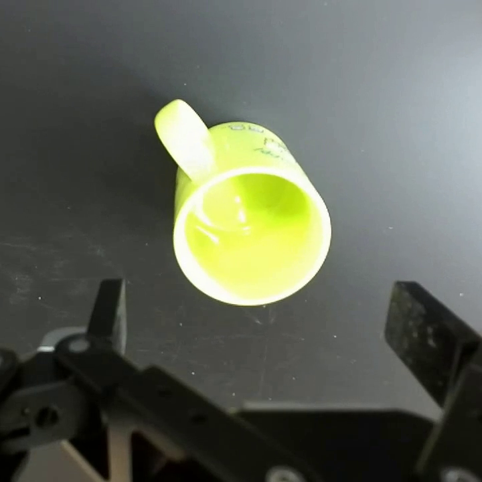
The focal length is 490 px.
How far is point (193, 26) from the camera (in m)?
0.305
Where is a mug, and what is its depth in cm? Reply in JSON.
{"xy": [253, 226], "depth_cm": 35.2}
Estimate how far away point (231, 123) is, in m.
0.328
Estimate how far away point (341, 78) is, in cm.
31.8
